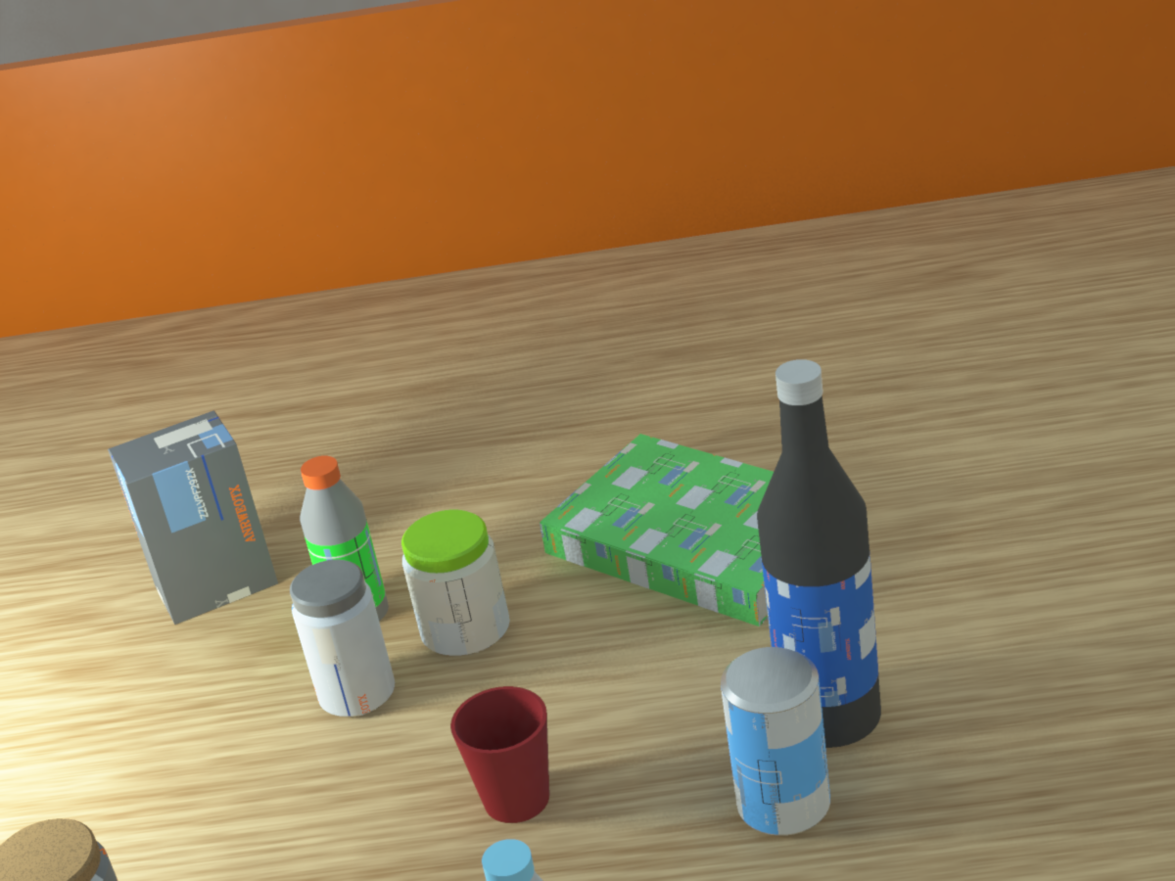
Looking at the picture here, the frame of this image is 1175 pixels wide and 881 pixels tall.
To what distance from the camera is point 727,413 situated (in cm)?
171.9

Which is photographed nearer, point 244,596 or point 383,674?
point 383,674

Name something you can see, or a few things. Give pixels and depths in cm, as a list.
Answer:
- bottle [339,525]: 146.4 cm
- cup [510,769]: 126.6 cm

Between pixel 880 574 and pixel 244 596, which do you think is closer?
pixel 880 574

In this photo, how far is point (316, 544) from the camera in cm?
147.5

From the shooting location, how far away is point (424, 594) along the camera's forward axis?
56.56 inches

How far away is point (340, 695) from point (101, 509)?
44.7 cm

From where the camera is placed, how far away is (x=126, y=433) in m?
1.851

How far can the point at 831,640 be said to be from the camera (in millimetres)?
1267

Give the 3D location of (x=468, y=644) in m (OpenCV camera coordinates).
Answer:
(-0.096, 0.165, 1.458)

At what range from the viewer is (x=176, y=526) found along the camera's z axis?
1.520m

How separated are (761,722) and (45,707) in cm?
63.9

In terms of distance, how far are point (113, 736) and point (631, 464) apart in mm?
499

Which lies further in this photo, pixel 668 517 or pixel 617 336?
pixel 617 336

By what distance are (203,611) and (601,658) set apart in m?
0.368

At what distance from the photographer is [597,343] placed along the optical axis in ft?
6.124

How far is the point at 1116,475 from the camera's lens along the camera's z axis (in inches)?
60.99

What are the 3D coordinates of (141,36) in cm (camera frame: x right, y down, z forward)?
(-88.4, -80.0, 357.7)
